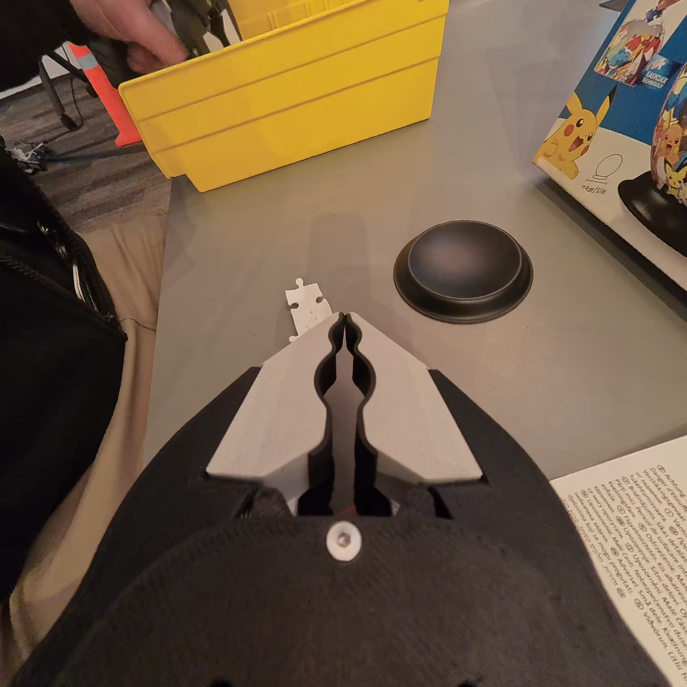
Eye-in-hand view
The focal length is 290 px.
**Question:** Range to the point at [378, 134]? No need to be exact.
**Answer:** 31 centimeters from the camera.

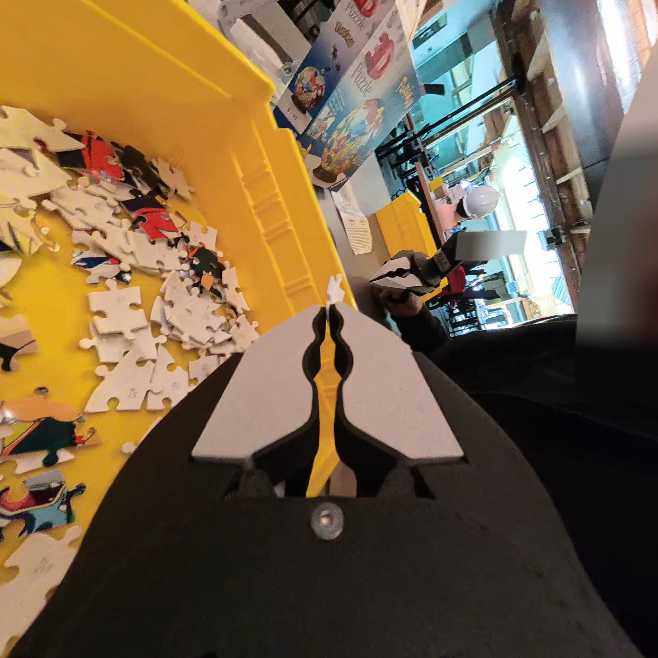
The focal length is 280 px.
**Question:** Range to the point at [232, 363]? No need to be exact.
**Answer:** 9 centimeters from the camera.

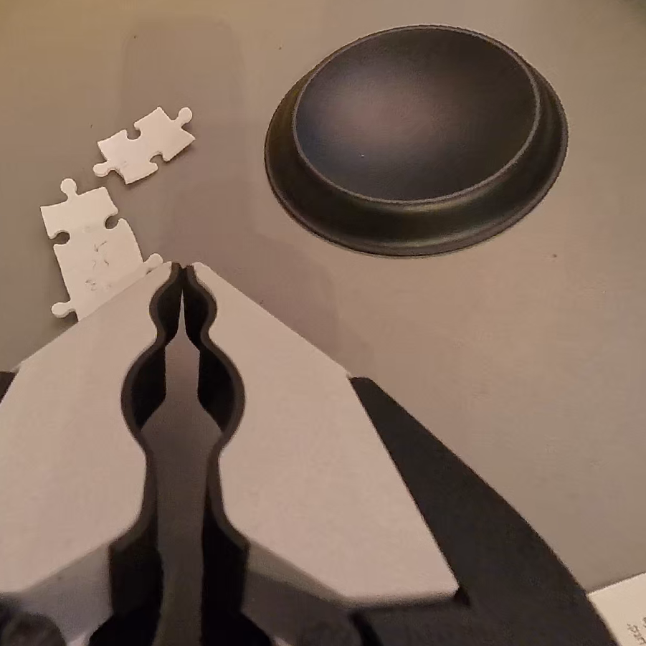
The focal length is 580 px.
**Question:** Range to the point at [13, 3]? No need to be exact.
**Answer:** 25 centimeters from the camera.

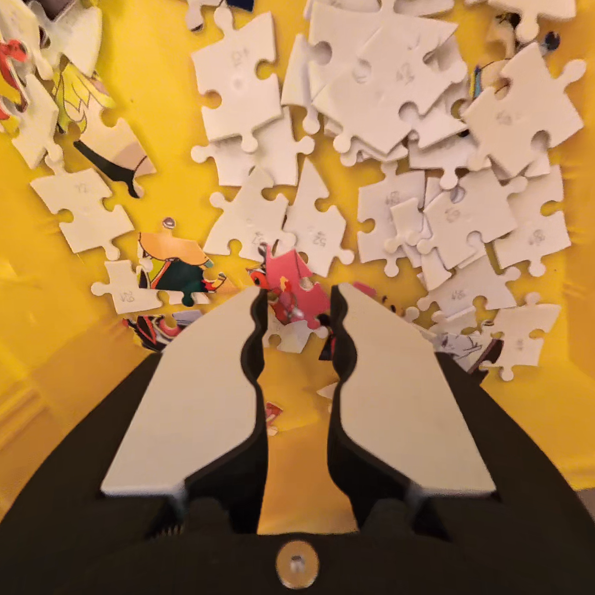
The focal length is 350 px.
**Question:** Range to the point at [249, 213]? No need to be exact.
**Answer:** 13 centimeters from the camera.

